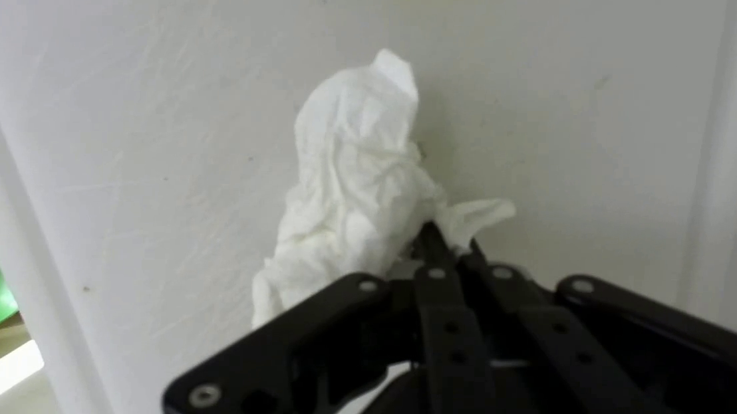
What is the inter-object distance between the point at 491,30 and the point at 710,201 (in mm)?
114

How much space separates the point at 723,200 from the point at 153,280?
22.5 centimetres

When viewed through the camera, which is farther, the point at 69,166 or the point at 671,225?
the point at 671,225

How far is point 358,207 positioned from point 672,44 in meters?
0.121

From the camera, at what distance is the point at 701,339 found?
0.103 m

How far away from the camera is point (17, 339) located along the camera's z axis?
1068 millimetres

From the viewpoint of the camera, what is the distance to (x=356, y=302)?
0.113 meters

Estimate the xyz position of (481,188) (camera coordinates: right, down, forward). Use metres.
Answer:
(0.042, -0.007, 0.183)

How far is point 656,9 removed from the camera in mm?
164

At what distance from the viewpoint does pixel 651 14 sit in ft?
0.538

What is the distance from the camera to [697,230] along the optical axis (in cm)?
20.1

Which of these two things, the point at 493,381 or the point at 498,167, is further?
the point at 498,167

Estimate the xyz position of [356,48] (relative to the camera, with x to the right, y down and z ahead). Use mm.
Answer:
(-4, -52, 158)

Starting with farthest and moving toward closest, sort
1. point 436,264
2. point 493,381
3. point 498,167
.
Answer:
1. point 498,167
2. point 436,264
3. point 493,381

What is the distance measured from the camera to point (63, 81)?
0.154 m

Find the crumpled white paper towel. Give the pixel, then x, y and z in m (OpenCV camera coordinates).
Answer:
(347, 181), at (-0.007, -0.008, 0.150)

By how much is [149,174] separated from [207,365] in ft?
0.326

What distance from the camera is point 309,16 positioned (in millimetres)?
153
